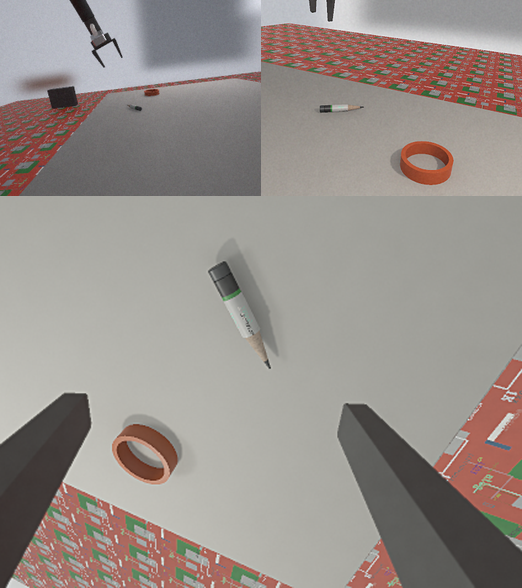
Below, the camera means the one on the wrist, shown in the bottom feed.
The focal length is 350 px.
How far ahead along the tool axis is the marker from the TCP? No need to be exact. Reply in plain English.
Answer:
The marker: 21cm.
Is the marker further left than the gripper is?
Answer:
nope
